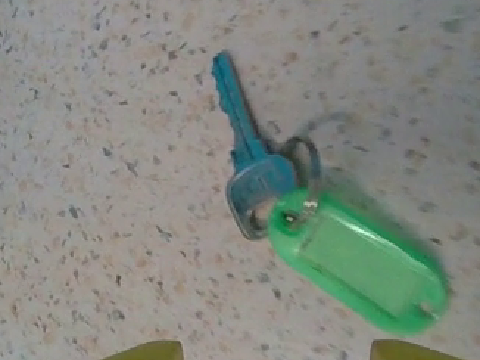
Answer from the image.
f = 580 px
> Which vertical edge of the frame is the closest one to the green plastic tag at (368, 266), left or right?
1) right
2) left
1) right
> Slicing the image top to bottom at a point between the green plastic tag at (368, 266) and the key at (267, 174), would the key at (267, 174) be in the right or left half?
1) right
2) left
2) left
